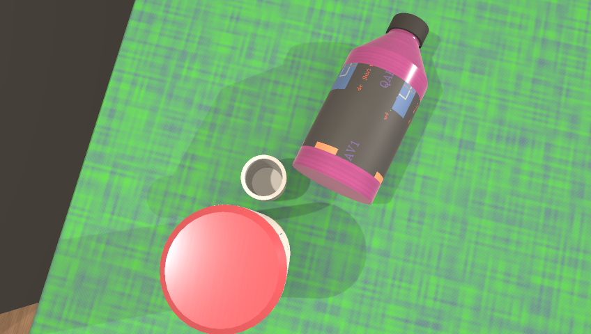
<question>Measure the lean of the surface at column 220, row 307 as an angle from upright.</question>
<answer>90 degrees.</answer>
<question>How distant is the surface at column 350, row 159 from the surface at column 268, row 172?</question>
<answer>8.6 centimeters.</answer>
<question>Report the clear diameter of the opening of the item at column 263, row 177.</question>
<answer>2.8 centimeters.</answer>
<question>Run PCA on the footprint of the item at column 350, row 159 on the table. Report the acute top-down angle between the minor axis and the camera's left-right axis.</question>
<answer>28 degrees.</answer>
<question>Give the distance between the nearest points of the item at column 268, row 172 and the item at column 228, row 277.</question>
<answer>0.9 centimeters.</answer>
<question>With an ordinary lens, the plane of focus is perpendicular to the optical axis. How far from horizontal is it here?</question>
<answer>8 degrees.</answer>
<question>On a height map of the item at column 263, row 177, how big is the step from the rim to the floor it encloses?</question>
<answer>3.8 centimeters.</answer>
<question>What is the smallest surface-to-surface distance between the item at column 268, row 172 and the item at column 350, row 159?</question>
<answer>0.7 centimeters.</answer>
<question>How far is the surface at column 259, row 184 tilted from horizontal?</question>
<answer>0 degrees.</answer>
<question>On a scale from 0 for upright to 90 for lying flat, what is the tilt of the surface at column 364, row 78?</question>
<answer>66 degrees.</answer>
